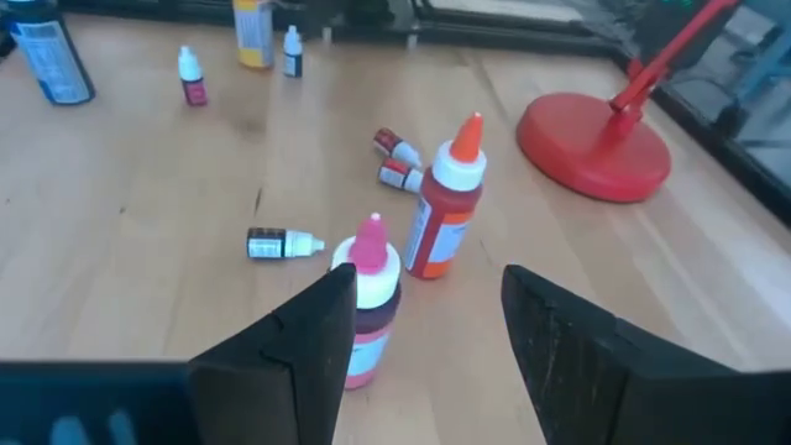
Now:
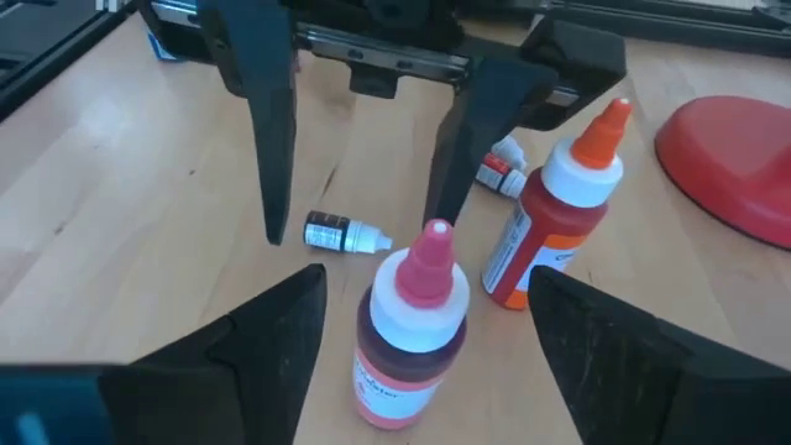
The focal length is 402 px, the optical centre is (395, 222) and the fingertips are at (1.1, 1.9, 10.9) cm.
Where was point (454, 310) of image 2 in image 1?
[390, 275]
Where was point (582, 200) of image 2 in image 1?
[464, 186]
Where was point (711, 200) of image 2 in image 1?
[559, 174]
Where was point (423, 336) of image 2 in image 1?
[371, 295]
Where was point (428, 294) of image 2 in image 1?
[372, 264]
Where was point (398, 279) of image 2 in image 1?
[351, 257]
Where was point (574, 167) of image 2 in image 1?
[453, 163]
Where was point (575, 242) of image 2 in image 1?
[465, 218]
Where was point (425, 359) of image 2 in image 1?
[374, 315]
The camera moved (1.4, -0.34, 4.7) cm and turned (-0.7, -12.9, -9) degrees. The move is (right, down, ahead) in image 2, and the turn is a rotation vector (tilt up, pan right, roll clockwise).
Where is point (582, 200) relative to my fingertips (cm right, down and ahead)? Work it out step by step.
In image 1: (464, 186)
Lens distortion: small, but the parallax is too slight for a reliable depth
Depth by eye ≈ 15.4 cm
Right of the camera = (x − centre x) × depth / focal length = (582 − 395) × 15.4 / 402 = 7.2 cm
Down from the camera = (y − centre y) × depth / focal length = (200 − 222) × 15.4 / 402 = -0.8 cm
From the fingertips = (right, down, depth) − fingertips = (7.2, -0.8, 15.4) − (1.1, 1.9, 10.9) = (6.1, -2.7, 4.5) cm
Is that point where the fingertips would close? no
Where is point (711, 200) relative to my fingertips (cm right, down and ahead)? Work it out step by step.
In image 1: (559, 174)
Lens distortion: small, but the parallax is too slight for a reliable depth
Depth by eye ≈ 26.9 cm
Right of the camera ≈ 21.4 cm
Down from the camera ≈ -1.5 cm
From the fingertips = (right, down, depth) − fingertips = (21.4, -1.5, 26.9) − (1.1, 1.9, 10.9) = (20.3, -3.4, 16.0) cm
Is that point where the fingertips would close? no
